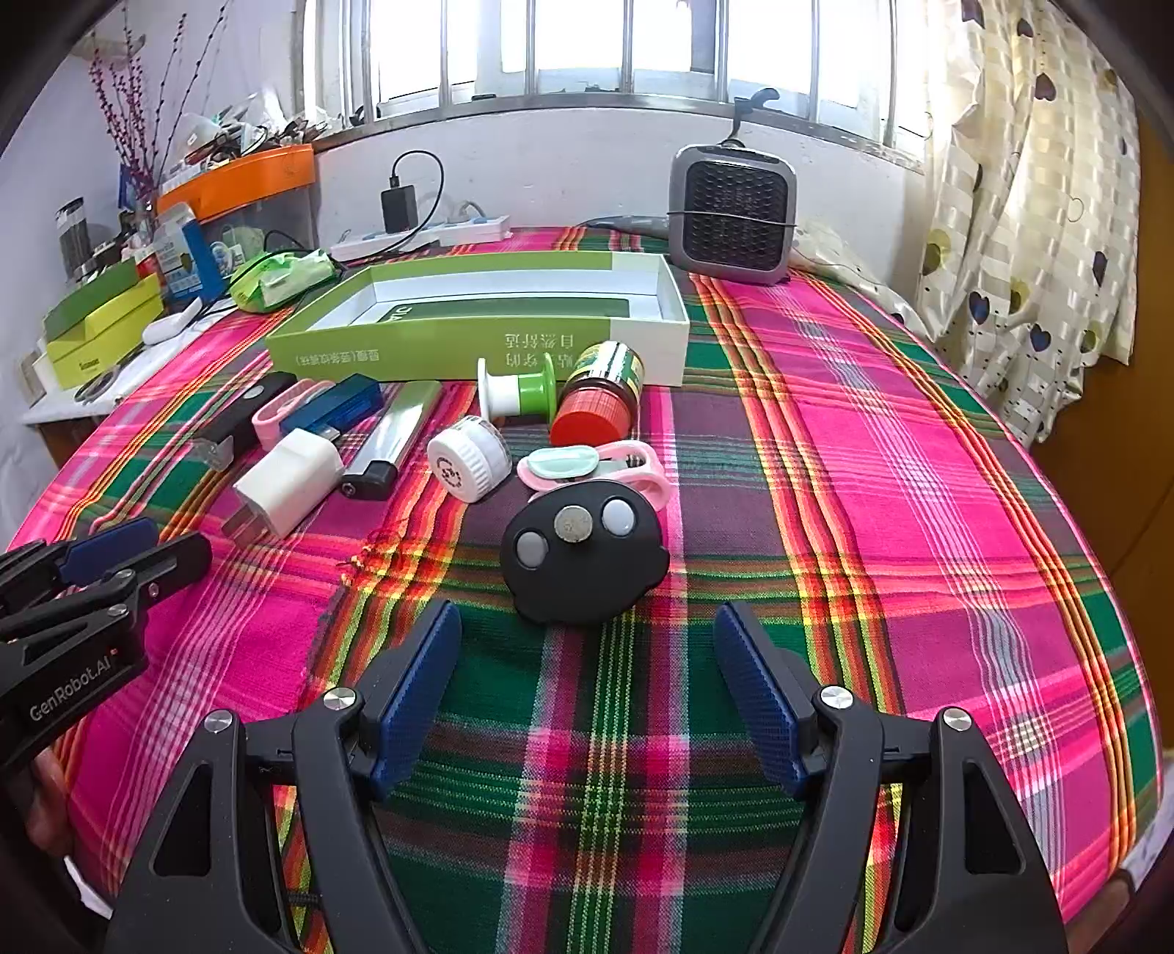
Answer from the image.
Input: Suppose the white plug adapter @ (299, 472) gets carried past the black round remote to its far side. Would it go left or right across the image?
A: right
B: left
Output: A: right
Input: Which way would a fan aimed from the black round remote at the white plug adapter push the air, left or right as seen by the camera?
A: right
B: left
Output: B: left
